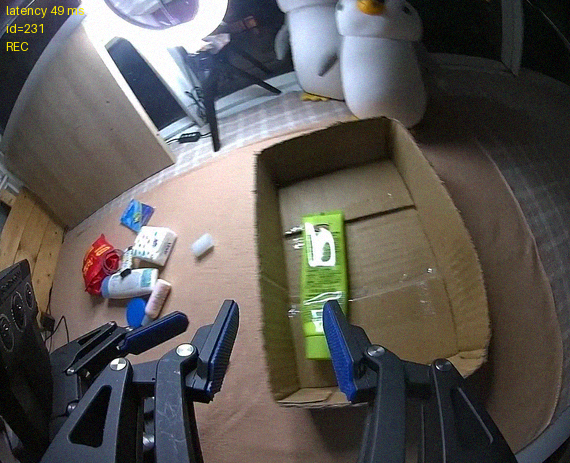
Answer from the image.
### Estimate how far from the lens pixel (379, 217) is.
0.238 metres

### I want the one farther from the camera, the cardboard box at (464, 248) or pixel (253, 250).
Pixel (253, 250)

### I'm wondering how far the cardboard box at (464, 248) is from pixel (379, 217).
0.104 metres

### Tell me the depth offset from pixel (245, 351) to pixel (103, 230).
0.225 metres

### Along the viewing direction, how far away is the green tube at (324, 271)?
0.214 metres

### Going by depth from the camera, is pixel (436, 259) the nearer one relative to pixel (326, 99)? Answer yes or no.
Yes

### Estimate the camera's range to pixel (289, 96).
0.428 metres

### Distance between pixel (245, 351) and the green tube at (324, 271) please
0.118 metres

